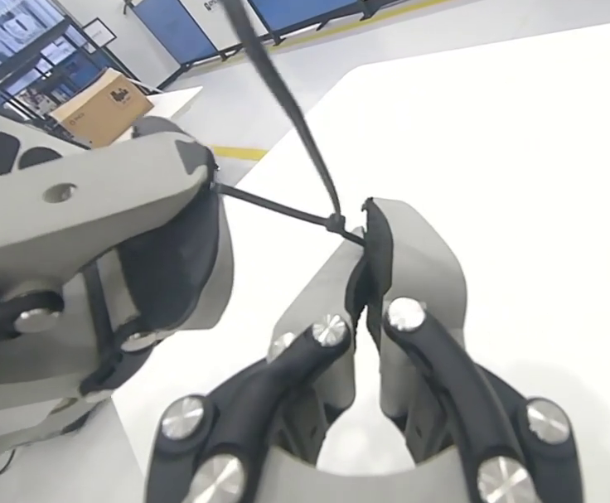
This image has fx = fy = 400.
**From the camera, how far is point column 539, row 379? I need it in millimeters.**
191mm

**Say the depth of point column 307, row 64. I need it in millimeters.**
2686mm

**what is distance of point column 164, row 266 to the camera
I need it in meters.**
0.097m

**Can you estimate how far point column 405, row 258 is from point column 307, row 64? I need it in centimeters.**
293.2cm

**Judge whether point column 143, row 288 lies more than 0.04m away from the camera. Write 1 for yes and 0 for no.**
1

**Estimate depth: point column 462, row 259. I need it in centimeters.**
26.8cm

